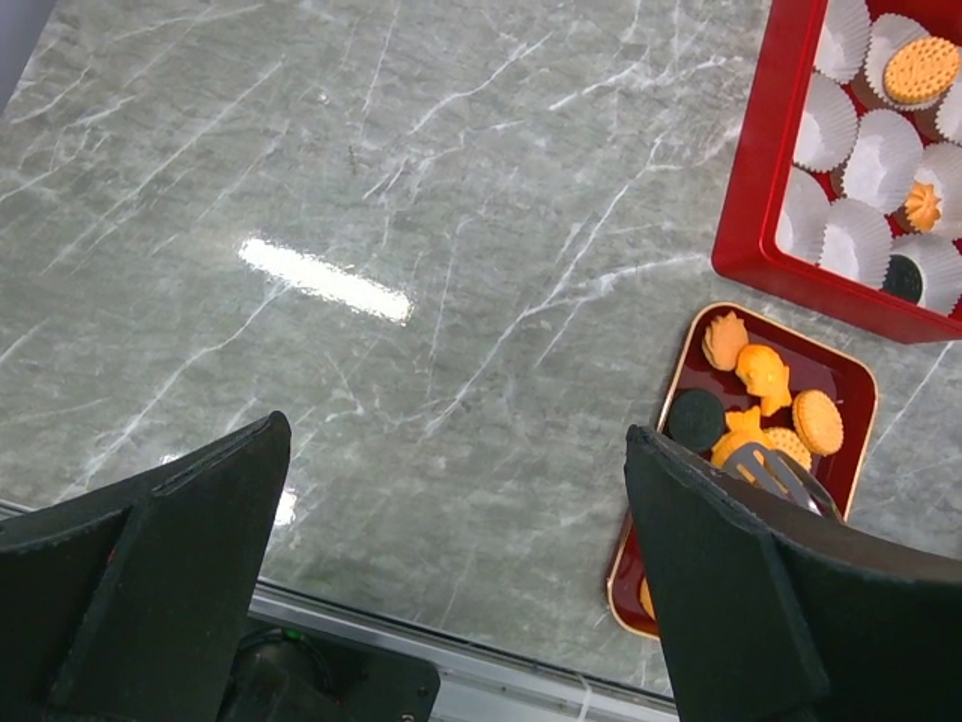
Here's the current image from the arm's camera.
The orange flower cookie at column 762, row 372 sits 34.1 cm from the gripper's fingertips.
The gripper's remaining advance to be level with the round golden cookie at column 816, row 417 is 16.8 cm.
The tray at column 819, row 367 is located 40.4 cm from the end effector's fingertips.
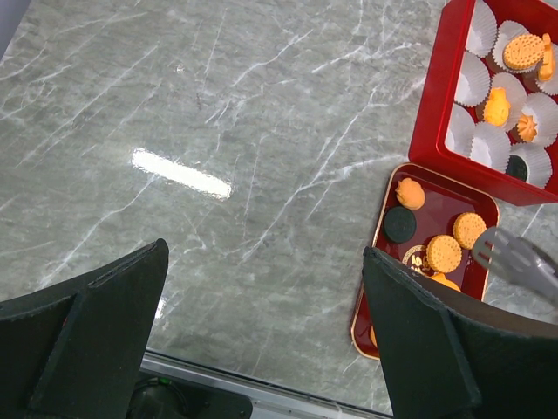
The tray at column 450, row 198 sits 38.5 cm from the gripper's fingertips.
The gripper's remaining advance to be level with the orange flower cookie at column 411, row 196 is 20.0 cm.
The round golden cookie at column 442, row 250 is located 35.4 cm from the end effector's fingertips.
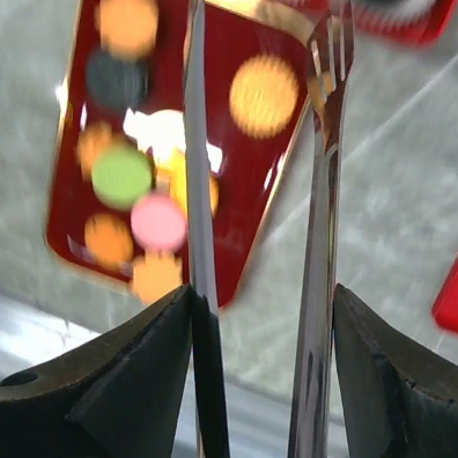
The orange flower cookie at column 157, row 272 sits 24.7 cm from the gripper's fingertips.
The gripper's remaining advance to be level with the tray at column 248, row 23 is 23.0 cm.
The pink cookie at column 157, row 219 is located 22.9 cm from the end effector's fingertips.
